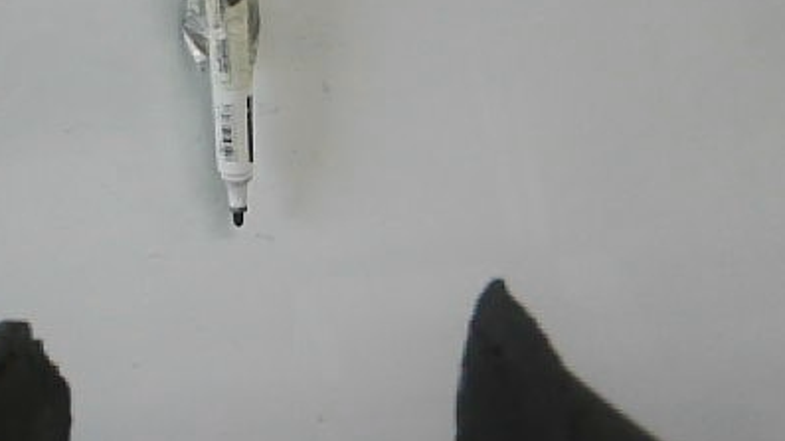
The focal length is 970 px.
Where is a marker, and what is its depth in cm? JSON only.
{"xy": [222, 4], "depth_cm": 34.2}
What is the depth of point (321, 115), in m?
0.391
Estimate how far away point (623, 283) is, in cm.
43.4
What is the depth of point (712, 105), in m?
0.403
